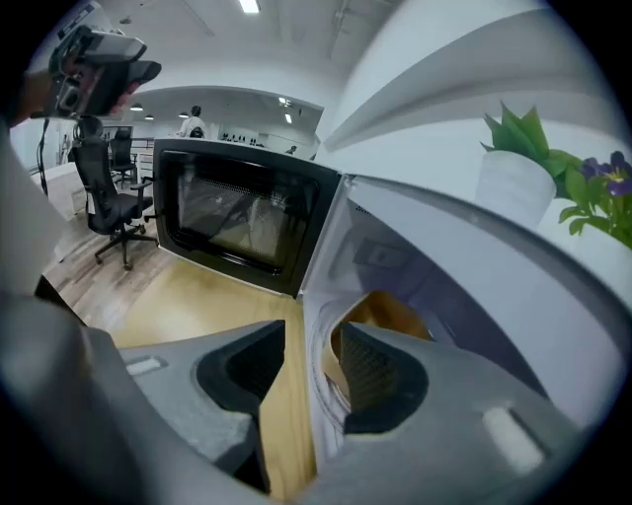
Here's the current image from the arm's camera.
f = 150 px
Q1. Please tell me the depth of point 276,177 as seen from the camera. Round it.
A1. Approximately 20 centimeters

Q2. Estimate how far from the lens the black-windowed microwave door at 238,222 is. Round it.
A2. Approximately 25 centimeters

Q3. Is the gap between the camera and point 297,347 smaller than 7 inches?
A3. No

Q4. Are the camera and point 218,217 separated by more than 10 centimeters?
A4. Yes

